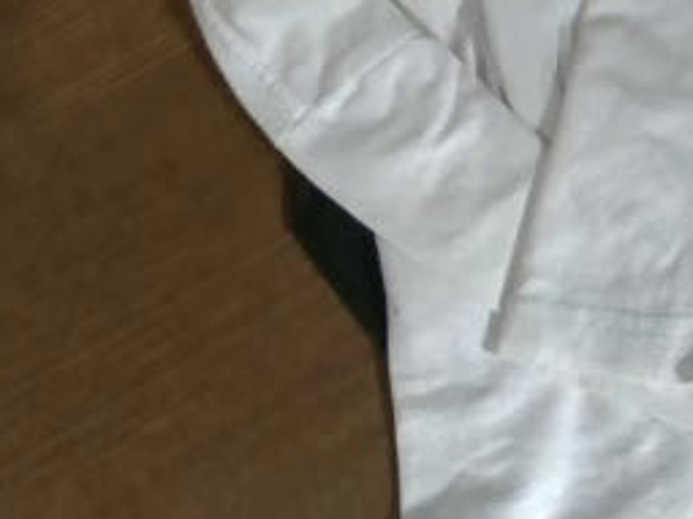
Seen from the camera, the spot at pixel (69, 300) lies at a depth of 29.3 centimetres.
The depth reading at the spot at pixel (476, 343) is 27.6 centimetres.
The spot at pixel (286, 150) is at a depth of 29.1 centimetres.
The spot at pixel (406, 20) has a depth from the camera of 27.7 centimetres.
